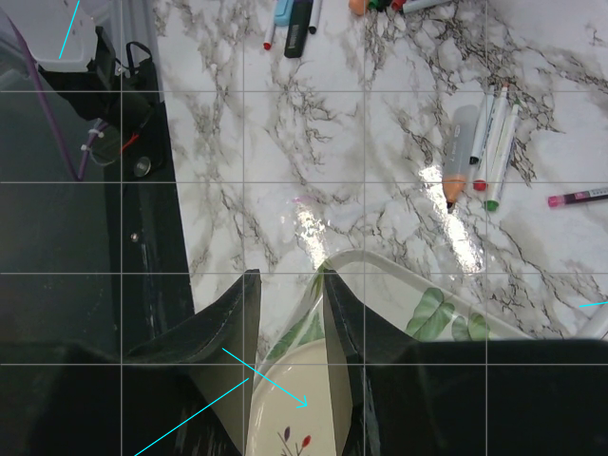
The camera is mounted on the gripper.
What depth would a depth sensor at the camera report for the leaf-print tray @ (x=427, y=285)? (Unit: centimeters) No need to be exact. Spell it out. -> thirty-three centimetres
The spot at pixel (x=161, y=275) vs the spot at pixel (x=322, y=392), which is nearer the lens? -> the spot at pixel (x=322, y=392)
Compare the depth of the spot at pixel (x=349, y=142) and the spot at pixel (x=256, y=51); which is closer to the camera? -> the spot at pixel (x=349, y=142)
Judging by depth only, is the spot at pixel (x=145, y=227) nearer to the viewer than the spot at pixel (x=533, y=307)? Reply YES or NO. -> NO
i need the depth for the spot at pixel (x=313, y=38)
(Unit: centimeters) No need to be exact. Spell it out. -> forty-seven centimetres
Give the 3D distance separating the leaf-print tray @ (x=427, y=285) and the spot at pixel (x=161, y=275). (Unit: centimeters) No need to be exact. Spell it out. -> thirty-two centimetres
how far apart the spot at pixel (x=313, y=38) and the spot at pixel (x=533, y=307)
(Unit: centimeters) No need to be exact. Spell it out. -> thirty-nine centimetres
